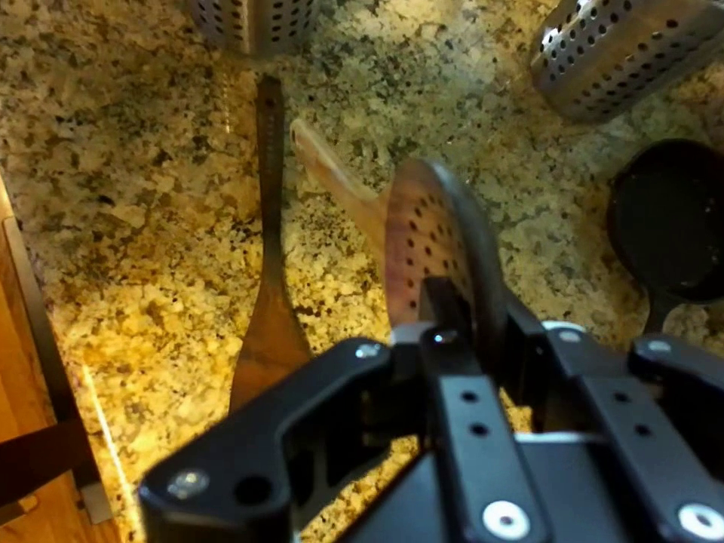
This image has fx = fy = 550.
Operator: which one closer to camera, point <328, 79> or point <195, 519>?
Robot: Point <195, 519>.
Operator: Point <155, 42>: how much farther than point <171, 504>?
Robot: Approximately 0.389 m.
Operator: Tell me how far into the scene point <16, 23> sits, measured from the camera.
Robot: Approximately 0.448 m.
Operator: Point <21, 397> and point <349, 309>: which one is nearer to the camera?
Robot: Point <349, 309>.
